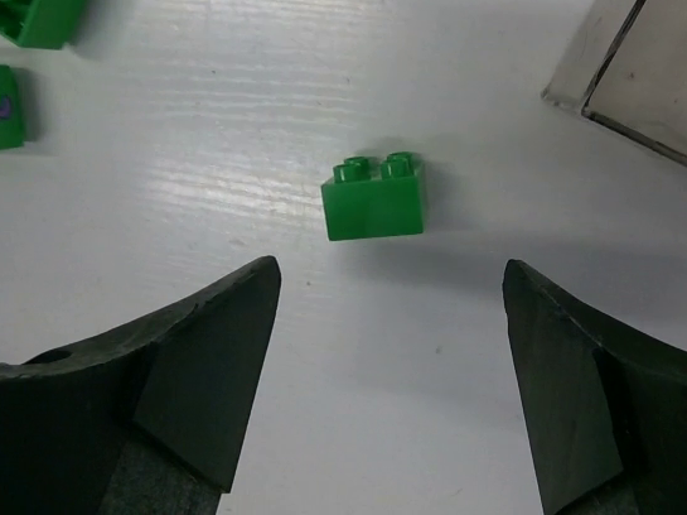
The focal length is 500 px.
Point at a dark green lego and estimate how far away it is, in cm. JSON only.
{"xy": [373, 200], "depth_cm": 16.3}
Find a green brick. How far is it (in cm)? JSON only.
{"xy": [9, 126], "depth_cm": 18.9}
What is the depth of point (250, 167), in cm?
19.3
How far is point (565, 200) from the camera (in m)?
0.183
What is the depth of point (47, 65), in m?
0.190
